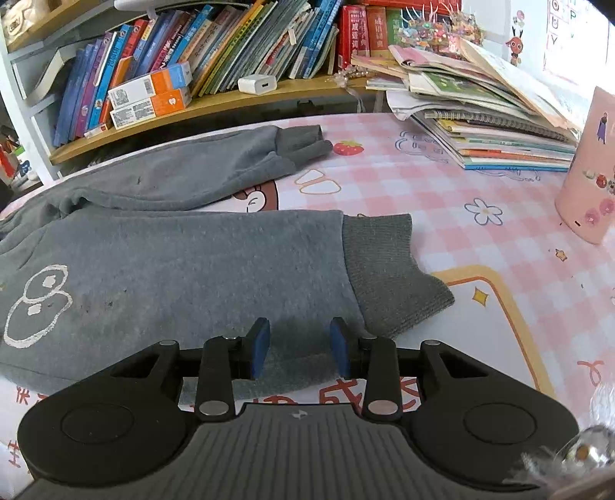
1. Say which is nearer to the lens: the printed strawberry located at column 348, row 147 or the grey sweatshirt located at column 185, row 269.
the grey sweatshirt
2. what depth is the bookshelf located at column 200, row 104 at
Answer in cm.
approx. 41.5 cm
3. What distance separates the printed strawberry located at column 348, row 147 from the grey sweatshirt located at column 185, row 269 (cm)?
approx. 24.5 cm
4. Depth estimate for the point at column 542, row 228, please. Answer in cm.
approx. 21.0 cm
5. Please estimate how far the bookshelf located at column 200, row 104 lies from the point at column 161, row 276. Answer in cm.
approx. 36.0 cm
6. Which has the larger depth value, the point at column 233, row 291 or the point at column 460, row 186?
the point at column 460, row 186
7. which one is more distant the point at column 211, row 367 or the point at column 369, row 137
the point at column 369, row 137
8. Depth reading at the point at column 208, row 264 (cm)?
approx. 18.7 cm
